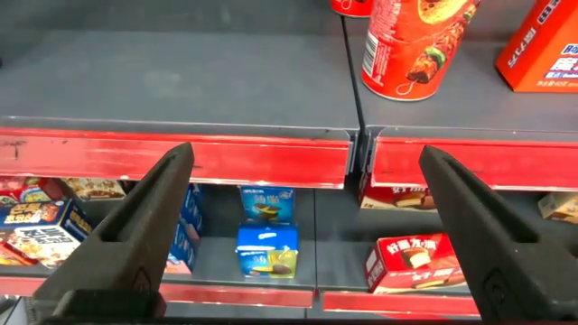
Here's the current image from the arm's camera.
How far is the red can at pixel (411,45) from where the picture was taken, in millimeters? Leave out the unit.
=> 205
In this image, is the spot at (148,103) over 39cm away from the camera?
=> No.
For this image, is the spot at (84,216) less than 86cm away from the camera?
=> Yes.
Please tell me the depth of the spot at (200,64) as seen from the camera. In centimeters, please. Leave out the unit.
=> 27.4
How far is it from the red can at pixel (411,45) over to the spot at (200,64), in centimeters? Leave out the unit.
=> 18.1
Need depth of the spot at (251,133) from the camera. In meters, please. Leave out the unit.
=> 0.226
